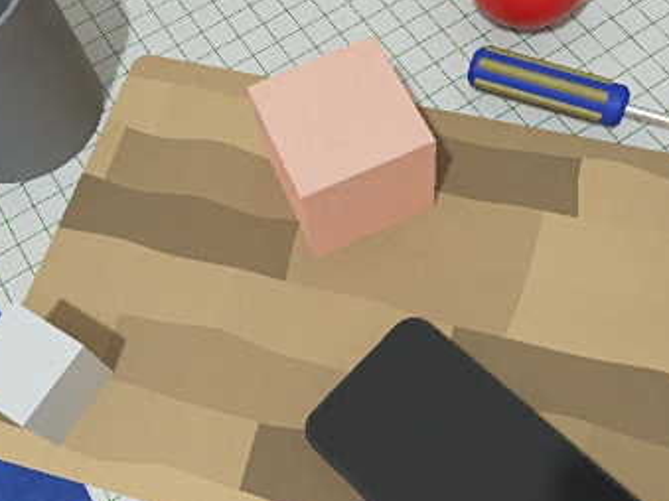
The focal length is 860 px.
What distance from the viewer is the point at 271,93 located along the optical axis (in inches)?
15.13

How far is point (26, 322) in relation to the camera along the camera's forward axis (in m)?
0.374

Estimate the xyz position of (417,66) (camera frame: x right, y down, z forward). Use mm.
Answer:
(44, -99, 461)

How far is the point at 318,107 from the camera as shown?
379mm

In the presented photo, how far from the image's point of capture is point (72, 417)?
38.8 cm

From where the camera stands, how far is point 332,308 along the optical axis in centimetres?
40.7

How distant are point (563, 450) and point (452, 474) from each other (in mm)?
48

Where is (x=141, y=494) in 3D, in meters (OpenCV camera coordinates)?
(-0.085, 0.107, 0.379)

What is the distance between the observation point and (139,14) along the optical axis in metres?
0.492

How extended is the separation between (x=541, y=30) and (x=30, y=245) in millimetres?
290

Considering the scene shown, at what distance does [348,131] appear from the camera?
0.373 metres

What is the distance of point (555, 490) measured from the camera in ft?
1.168
